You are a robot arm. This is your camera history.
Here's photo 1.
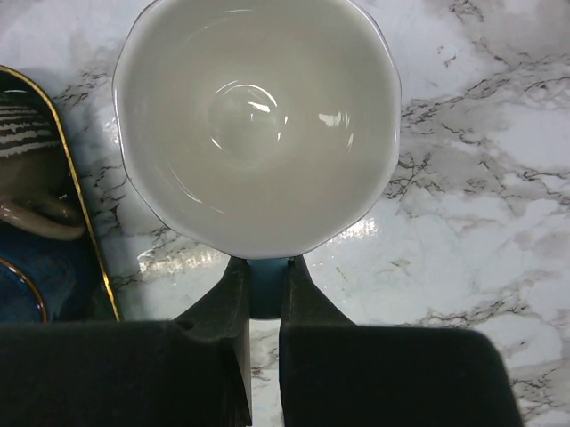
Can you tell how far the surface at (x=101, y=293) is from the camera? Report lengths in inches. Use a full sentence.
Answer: From the lens, the surface at (x=101, y=293) is about 8.8 in away.
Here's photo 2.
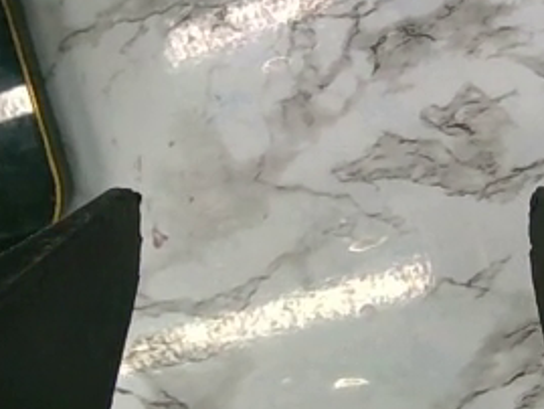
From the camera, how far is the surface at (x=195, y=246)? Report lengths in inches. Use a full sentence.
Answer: Along the camera's viewing axis, the surface at (x=195, y=246) is 13.3 in out.
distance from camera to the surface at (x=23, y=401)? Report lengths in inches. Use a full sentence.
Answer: Measured from the camera, the surface at (x=23, y=401) is 4.2 in away.
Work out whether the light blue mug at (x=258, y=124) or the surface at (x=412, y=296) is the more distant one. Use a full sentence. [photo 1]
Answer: Of the two, the light blue mug at (x=258, y=124) and the surface at (x=412, y=296), the farther is the surface at (x=412, y=296).
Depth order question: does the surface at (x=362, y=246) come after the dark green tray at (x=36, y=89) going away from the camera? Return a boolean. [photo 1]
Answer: true
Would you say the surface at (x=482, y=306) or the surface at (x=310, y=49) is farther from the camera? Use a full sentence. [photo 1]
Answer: Of the surface at (x=482, y=306) and the surface at (x=310, y=49), the camera is farther from the surface at (x=482, y=306).
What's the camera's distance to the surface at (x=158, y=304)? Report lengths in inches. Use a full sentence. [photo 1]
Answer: Measured from the camera, the surface at (x=158, y=304) is 9.2 in away.
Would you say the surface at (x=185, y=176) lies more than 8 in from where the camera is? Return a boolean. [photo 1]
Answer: false
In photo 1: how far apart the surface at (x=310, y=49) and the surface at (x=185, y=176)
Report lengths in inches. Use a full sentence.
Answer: As the crow flies, the surface at (x=310, y=49) to the surface at (x=185, y=176) is 2.1 in.
